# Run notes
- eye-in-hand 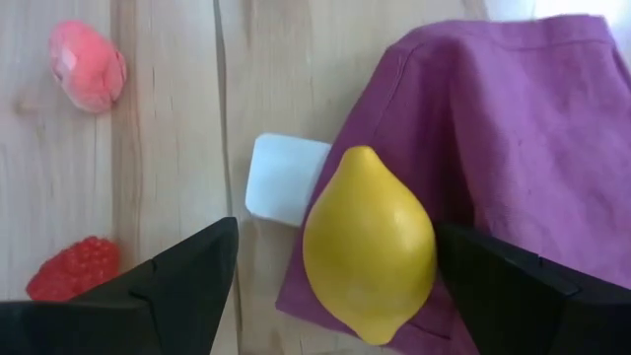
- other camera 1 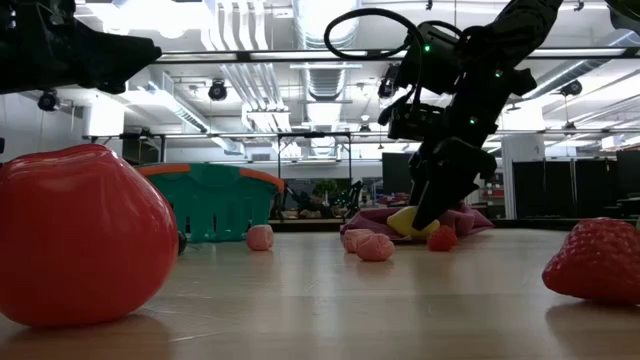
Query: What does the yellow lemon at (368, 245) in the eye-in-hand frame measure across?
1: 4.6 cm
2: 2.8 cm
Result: 1
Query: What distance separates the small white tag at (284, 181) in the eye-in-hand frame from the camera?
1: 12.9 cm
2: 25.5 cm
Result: 1
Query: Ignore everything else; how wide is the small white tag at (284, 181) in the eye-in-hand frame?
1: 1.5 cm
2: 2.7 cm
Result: 2
